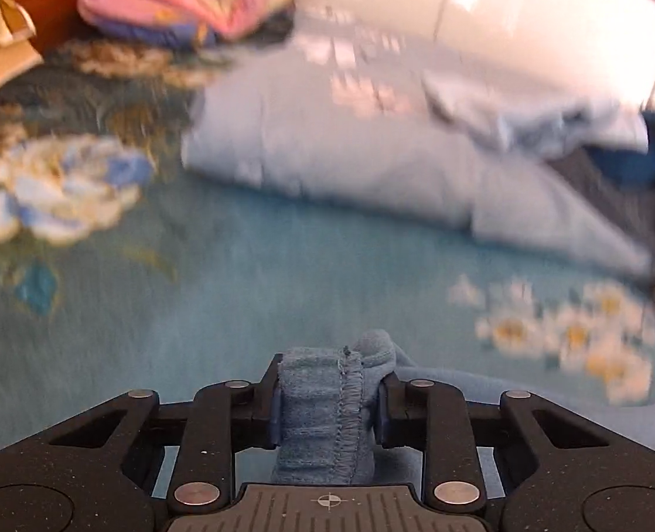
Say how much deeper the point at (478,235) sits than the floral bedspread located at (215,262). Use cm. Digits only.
8
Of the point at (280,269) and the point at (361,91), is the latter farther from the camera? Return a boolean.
true
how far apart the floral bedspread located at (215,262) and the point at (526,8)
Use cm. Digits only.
168
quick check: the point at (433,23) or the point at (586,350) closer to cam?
point at (586,350)
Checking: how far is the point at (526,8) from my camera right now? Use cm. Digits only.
136
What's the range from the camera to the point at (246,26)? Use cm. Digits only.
79
